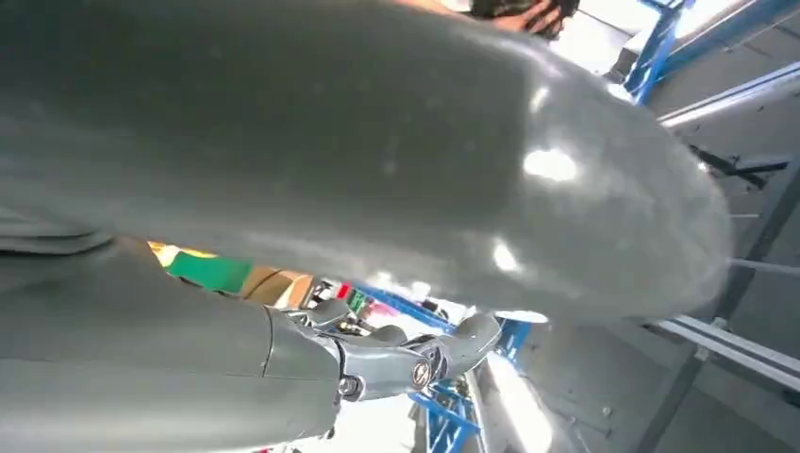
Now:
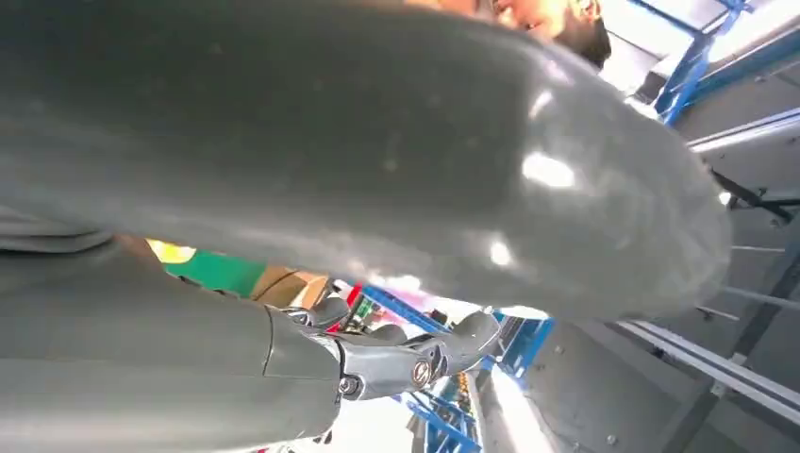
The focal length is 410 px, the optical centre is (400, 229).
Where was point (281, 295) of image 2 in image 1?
[269, 294]
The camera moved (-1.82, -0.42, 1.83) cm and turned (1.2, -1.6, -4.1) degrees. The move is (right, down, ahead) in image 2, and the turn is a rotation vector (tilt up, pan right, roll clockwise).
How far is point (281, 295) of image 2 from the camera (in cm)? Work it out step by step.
In image 1: (269, 294)
Lens distortion: small
Corrected for the turn = (269, 294) rotated by (-1.2, 1.6, 4.1) degrees = (277, 293)
Disparity in x = 277 - 281 = -4 px, too small to triangulate
Depth by eye: about 90.1 cm
